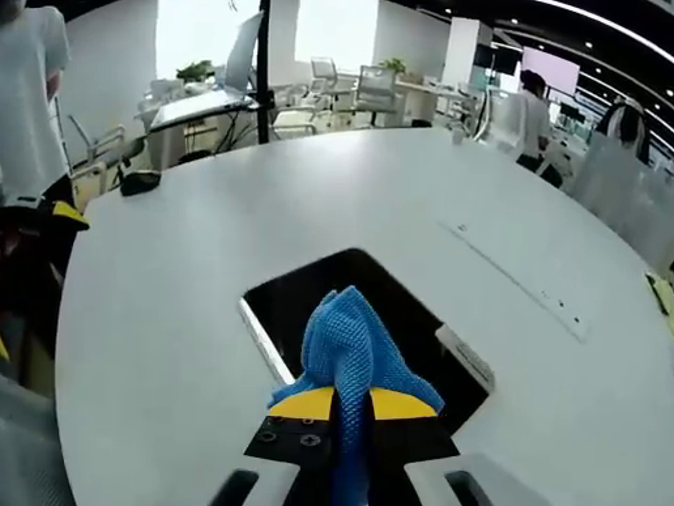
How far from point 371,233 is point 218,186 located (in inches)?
11.79

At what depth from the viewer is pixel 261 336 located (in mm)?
245

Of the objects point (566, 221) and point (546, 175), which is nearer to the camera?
point (566, 221)

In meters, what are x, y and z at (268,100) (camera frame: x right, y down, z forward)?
(-0.215, -0.488, 0.760)

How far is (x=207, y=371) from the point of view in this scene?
0.21 meters

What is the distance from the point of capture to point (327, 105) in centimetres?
369.9

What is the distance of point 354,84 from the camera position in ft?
11.39

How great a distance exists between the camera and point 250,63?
547mm

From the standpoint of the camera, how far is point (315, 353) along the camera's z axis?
121 mm

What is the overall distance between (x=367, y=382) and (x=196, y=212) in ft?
1.32

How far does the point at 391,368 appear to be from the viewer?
0.12 metres

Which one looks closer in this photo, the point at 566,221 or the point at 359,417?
the point at 359,417

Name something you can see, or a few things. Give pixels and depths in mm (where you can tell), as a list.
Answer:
- blue cloth (352, 352): 116 mm
- mirror (354, 311)

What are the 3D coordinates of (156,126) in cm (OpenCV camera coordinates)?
(-43.8, -31.5, 51.3)

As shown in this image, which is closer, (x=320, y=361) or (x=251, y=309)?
(x=320, y=361)

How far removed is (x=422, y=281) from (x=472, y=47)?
20.972 ft

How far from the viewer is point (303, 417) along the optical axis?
8.1 centimetres

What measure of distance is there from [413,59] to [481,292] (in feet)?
19.76
